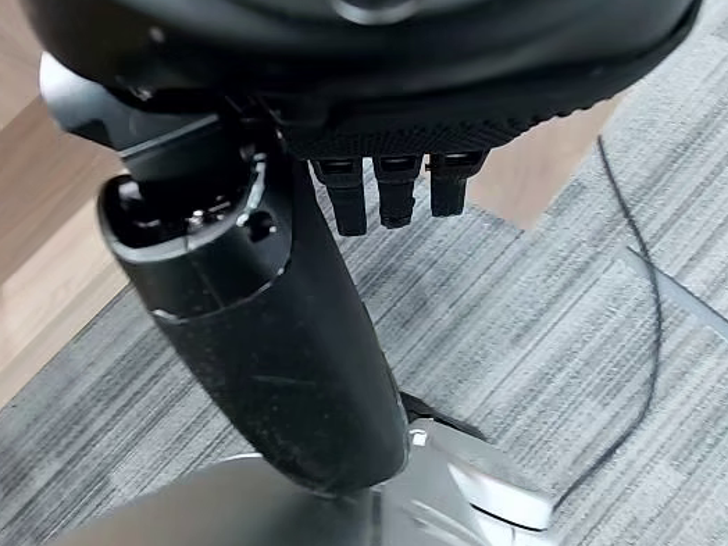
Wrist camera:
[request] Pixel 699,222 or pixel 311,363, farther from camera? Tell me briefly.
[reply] That's pixel 699,222.
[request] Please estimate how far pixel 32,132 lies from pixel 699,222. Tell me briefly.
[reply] Somewhere around 95.4cm.
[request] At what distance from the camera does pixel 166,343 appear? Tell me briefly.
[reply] Its depth is about 61.7cm.
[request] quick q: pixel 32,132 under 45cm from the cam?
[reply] no
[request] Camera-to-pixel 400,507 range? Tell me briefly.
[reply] Maybe 14.8cm.
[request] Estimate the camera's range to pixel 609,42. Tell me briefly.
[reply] 4.3cm or so.
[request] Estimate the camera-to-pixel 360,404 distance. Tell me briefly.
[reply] It's 8.2cm away.
